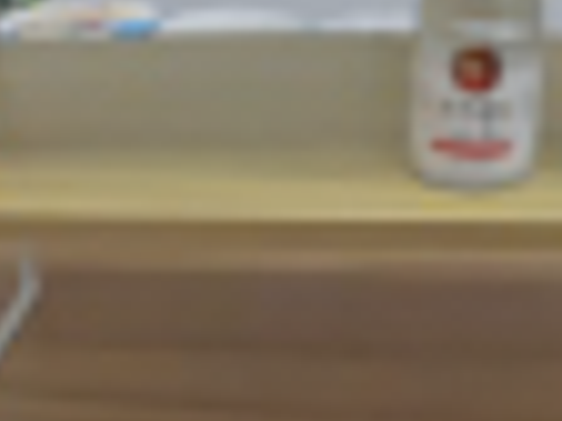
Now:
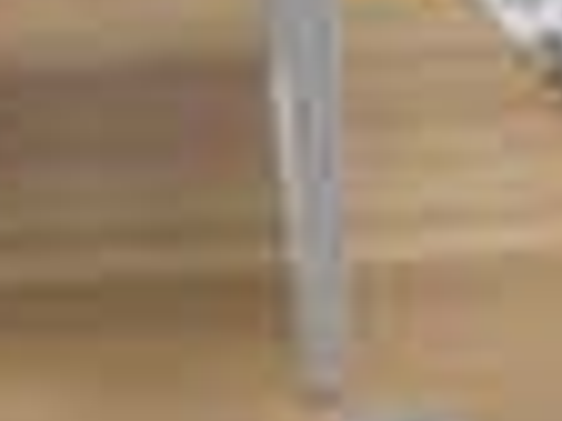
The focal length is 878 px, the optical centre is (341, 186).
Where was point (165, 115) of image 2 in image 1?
out of view
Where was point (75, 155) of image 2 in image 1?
out of view
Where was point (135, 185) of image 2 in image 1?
out of view
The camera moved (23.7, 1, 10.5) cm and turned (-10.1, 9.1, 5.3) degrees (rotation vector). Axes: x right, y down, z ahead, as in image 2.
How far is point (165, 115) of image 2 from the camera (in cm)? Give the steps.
In image 1: out of view, so can't triangulate
Estimated depth ≈ 40.2 cm
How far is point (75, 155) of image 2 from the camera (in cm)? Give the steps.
In image 1: out of view, so can't triangulate
Estimated depth ≈ 37.6 cm
